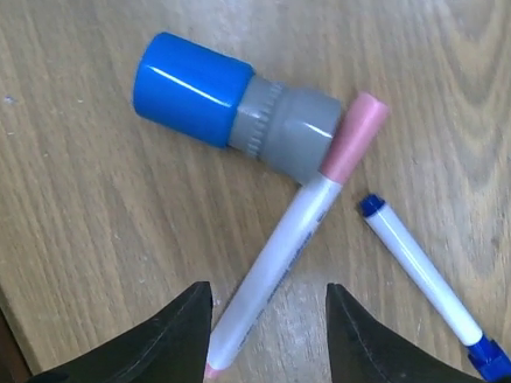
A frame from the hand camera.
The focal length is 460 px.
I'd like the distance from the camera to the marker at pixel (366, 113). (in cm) Close to 14.9 centimetres.
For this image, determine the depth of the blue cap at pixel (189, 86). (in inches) That's 5.2 inches.
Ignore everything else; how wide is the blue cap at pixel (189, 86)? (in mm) It measures about 30 millimetres.
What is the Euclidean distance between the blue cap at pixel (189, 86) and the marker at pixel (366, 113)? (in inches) Close to 2.2 inches.
